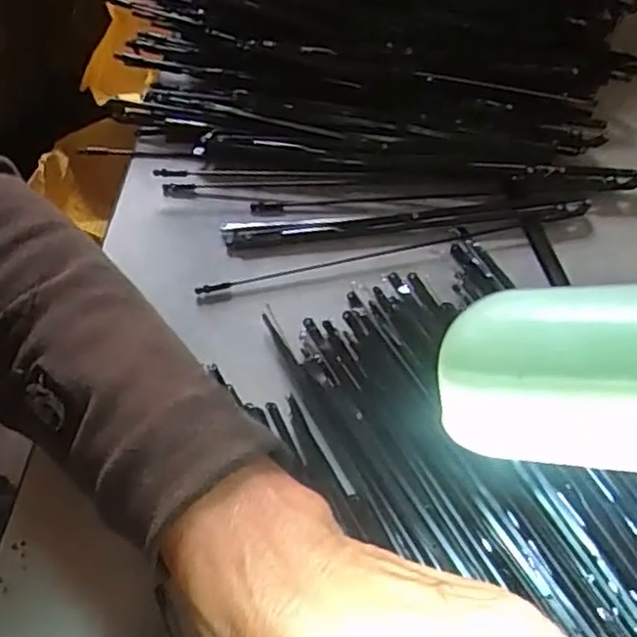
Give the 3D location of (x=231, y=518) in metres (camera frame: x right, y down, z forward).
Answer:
(-0.025, 0.058, 0.201)

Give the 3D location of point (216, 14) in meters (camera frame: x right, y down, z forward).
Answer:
(-0.054, -0.161, 0.366)

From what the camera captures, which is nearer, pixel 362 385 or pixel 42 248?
pixel 42 248

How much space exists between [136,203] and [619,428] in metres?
0.317

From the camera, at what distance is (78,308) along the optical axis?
230 mm

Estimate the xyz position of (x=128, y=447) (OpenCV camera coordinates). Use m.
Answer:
(-0.056, 0.038, 0.206)

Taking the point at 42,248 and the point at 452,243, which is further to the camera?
the point at 452,243

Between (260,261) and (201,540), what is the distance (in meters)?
0.171

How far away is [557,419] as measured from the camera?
8.1 centimetres

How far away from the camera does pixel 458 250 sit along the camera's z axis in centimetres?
34.4

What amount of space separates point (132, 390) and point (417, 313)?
0.476 feet

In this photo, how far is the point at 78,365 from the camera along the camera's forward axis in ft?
0.718

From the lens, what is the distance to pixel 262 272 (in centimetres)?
33.9

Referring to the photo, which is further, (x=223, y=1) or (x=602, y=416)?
(x=223, y=1)

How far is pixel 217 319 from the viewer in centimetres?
32.8

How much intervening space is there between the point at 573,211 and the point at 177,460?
0.251m

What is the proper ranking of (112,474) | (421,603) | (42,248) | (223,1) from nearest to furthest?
1. (421,603)
2. (112,474)
3. (42,248)
4. (223,1)

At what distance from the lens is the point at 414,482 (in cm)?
28.4

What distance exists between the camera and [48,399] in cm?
21.8

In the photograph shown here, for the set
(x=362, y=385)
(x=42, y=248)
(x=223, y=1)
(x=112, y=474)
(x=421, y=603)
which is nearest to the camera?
(x=421, y=603)

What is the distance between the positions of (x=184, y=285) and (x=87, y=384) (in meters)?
0.124

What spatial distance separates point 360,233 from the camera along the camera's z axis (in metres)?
0.349
